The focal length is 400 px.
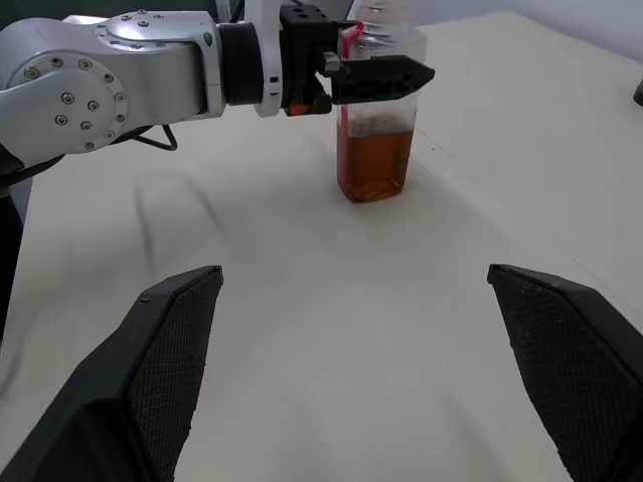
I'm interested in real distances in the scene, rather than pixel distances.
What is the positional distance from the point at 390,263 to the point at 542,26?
67.0cm

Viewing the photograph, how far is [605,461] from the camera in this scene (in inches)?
2.50

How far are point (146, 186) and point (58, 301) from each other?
0.136m

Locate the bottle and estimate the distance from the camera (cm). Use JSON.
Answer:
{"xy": [376, 150], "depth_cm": 33.0}

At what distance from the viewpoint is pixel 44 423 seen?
0.053m

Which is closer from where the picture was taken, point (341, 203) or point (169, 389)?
point (169, 389)

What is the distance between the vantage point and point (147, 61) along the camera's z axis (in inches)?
8.89

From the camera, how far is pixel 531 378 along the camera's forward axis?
83mm

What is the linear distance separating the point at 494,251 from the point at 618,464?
0.270m

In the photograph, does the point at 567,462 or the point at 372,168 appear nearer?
the point at 567,462

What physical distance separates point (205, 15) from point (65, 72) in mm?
94

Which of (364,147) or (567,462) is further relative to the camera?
(364,147)

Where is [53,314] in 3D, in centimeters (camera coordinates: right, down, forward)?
(-19.0, 5.2, 27.9)

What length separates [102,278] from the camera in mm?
302

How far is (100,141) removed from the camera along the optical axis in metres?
0.232

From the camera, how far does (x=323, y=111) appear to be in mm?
287

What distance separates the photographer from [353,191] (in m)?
0.352

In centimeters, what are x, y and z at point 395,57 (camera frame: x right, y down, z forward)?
(5.0, -12.3, 26.7)
